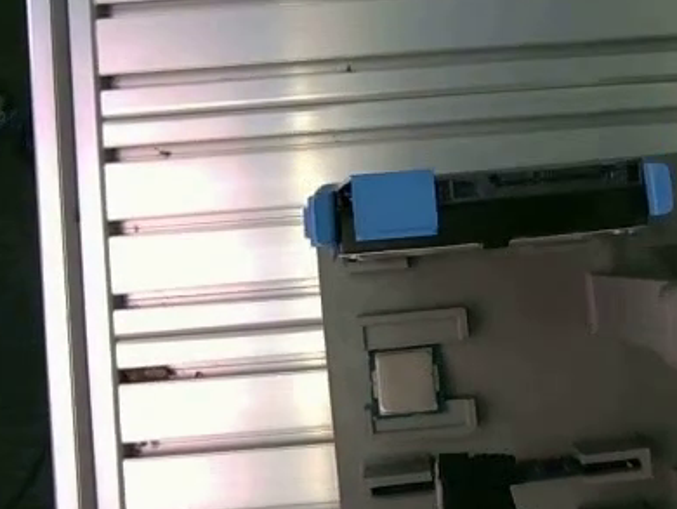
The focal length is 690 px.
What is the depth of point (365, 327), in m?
0.36
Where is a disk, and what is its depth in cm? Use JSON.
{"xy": [483, 193], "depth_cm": 22.2}
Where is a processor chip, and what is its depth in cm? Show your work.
Pixel: (405, 383)
Edges: (373, 385), (439, 379)
Apparent span = sqrt((439 - 373)^2 + (385 - 379)^2) = 66 px
Real span: about 3.4 cm
Depth = focal length * real span / apparent span = 690 * 3.4 / 66 = 35.5 cm
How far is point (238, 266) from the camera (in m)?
0.37
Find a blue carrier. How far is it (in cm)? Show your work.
Pixel: (391, 207)
Edges: (304, 218), (673, 195)
Apparent span = sqrt((673 - 304)^2 + (218 - 195)^2) = 370 px
Real span: about 11.5 cm
Depth = focal length * real span / apparent span = 690 * 11.5 / 370 = 21.4 cm
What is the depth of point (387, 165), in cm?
37.8
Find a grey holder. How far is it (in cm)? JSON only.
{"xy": [537, 350], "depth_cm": 36.7}
